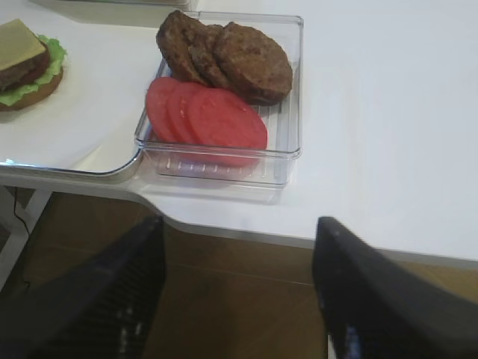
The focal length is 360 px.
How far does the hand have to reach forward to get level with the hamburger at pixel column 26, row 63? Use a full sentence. The approach-axis offset between the TCP and the hamburger at pixel column 26, row 63 is 0.266 meters.
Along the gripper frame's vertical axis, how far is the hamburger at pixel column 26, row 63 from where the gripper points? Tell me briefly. Move the gripper 0.031 meters up.
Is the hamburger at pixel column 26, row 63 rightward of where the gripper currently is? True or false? False
